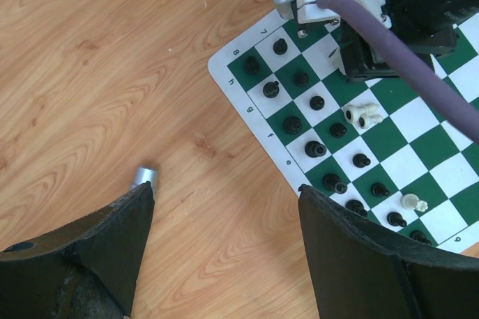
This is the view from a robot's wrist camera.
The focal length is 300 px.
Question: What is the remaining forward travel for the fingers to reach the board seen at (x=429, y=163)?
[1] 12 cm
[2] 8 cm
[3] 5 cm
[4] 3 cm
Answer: [1]

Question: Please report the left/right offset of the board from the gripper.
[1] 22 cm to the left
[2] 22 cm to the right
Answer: [2]

